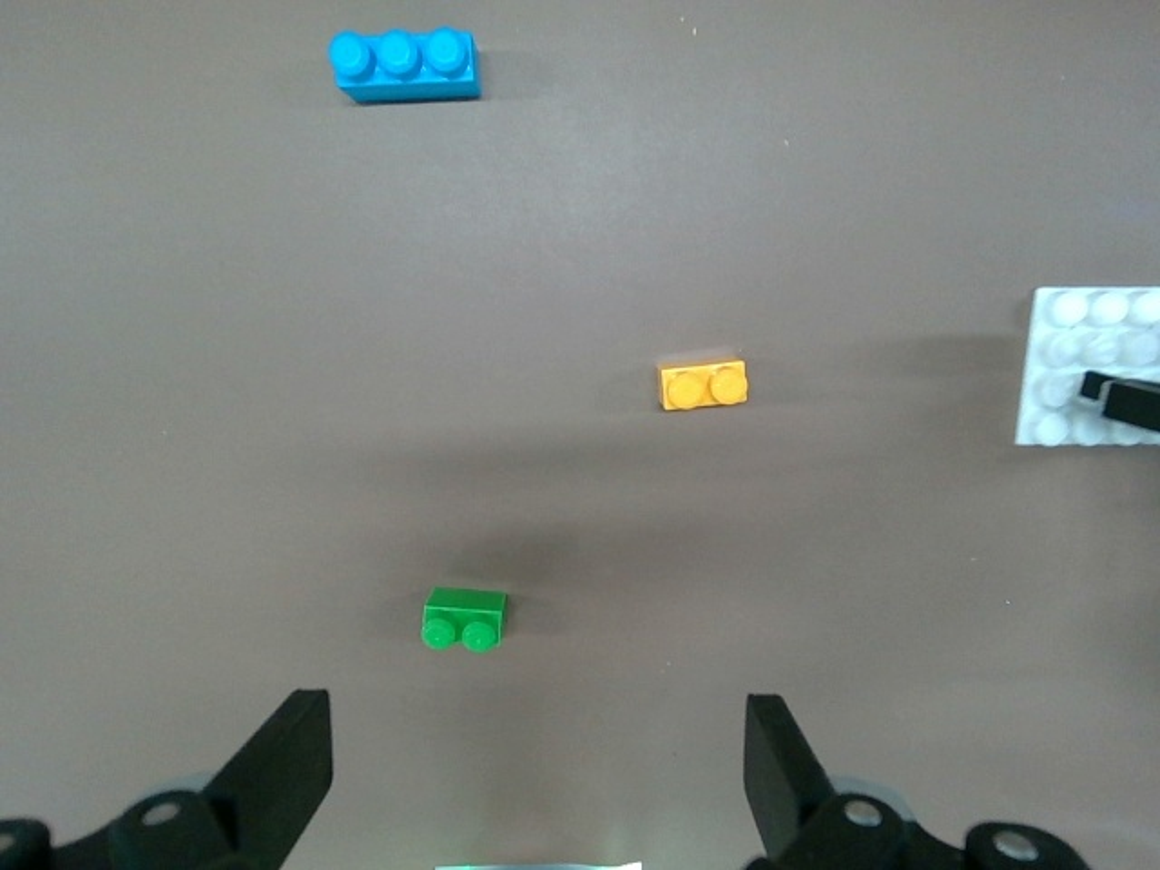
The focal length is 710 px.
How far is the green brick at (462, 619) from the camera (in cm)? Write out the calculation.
Real size: about 6.4 cm
Edges: (423, 616), (502, 623)
Apparent size = sqrt((502 - 423)^2 + (623 - 616)^2) = 79 px
Depth = focal length * real size / apparent size = 710 * 6.4 / 79 = 57.5 cm
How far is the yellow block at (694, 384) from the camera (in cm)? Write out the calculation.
Real size: about 6.4 cm
Edges: (660, 388), (747, 380)
Apparent size = sqrt((747 - 660)^2 + (388 - 380)^2) = 87 px
Depth = focal length * real size / apparent size = 710 * 6.4 / 87 = 52.2 cm
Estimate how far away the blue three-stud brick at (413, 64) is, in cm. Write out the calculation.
Real size: about 9.5 cm
Edges: (334, 68), (477, 62)
Apparent size = sqrt((477 - 334)^2 + (68 - 62)^2) = 143 px
Depth = focal length * real size / apparent size = 710 * 9.5 / 143 = 47.2 cm
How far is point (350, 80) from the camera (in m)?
0.474
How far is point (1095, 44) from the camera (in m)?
0.511
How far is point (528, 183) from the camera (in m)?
0.527
